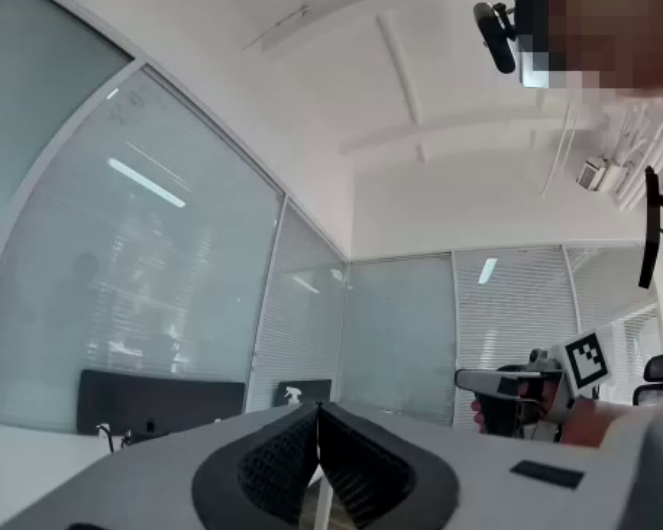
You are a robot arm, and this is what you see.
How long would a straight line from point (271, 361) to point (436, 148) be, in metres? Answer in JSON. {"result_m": 3.20}
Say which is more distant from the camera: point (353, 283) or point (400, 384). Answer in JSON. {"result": "point (353, 283)"}
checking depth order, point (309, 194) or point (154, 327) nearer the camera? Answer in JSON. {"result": "point (154, 327)"}
